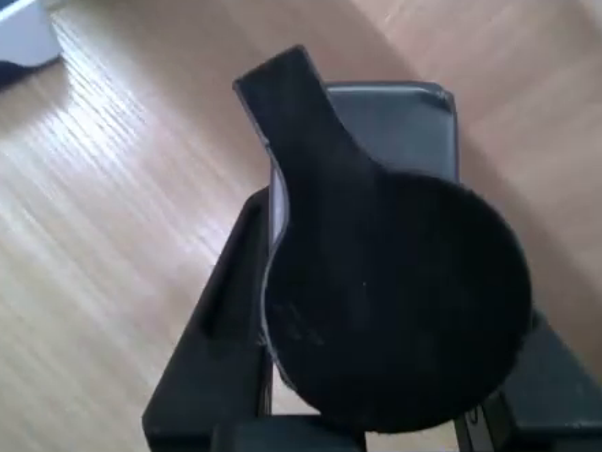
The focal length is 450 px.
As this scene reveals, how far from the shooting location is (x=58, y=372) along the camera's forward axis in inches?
11.17

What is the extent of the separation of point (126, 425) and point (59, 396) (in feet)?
0.149

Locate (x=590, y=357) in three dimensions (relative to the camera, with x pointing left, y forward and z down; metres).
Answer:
(-0.286, 0.432, 0.130)

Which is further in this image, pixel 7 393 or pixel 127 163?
pixel 127 163

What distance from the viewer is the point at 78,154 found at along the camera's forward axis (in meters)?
0.314

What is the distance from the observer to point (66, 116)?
31.8 cm

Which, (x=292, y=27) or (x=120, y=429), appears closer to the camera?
(x=120, y=429)

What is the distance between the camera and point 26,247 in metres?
0.292

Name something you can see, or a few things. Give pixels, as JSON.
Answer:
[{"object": "small dark box", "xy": [397, 118]}]

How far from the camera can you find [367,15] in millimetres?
426

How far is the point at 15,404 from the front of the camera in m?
0.273

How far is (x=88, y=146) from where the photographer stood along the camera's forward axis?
0.317 metres

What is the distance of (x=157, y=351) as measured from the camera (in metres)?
0.304

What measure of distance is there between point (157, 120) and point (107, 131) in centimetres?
3.7

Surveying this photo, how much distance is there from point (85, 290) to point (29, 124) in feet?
0.399

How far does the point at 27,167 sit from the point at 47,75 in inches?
2.77

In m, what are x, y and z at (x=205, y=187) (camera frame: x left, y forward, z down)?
(0.072, 0.338, -0.029)

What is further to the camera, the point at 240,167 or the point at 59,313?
the point at 240,167
